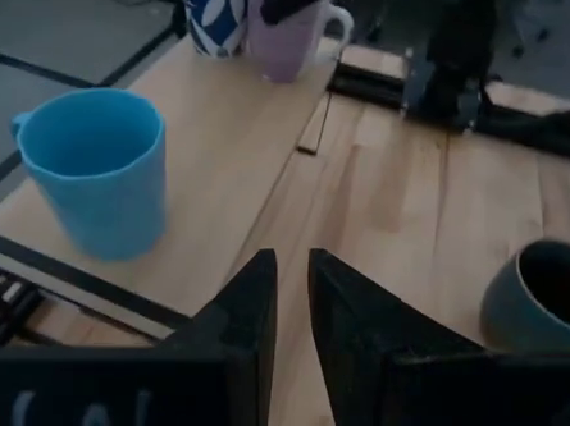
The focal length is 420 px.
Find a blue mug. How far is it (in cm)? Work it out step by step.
Position in the image: (91, 137)
Opposite edges: (70, 92), (144, 251)
Size in pixels = √((144 - 70)² + (251 - 92)²) = 175 px
Physical size ≈ 12.2 cm
Depth = focal length × physical size / size in pixels = 420 × 12.2 / 175 = 29.3 cm
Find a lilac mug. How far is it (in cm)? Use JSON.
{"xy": [285, 42], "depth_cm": 43.4}
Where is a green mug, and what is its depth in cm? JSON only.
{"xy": [560, 303], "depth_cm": 42.1}
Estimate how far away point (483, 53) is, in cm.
59.6
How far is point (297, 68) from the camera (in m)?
0.46
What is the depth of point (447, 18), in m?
0.59
